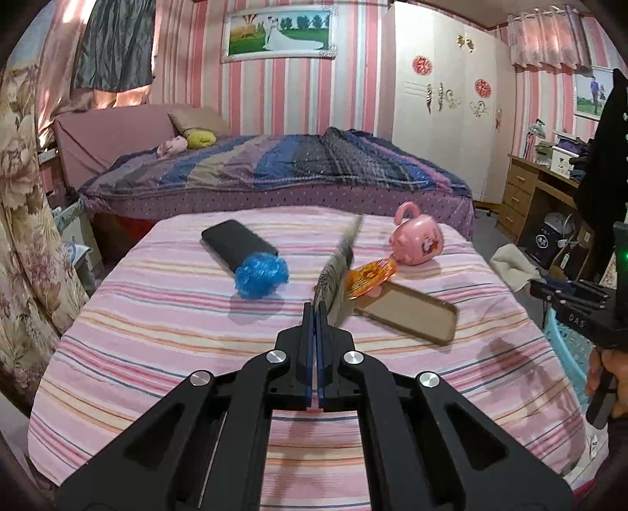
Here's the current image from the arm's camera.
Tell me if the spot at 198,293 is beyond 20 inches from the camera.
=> No.
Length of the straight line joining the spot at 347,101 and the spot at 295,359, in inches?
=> 113.7
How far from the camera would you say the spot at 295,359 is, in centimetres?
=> 8.1
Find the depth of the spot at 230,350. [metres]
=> 0.236
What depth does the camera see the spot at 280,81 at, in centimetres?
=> 224.2
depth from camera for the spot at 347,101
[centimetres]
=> 236.8
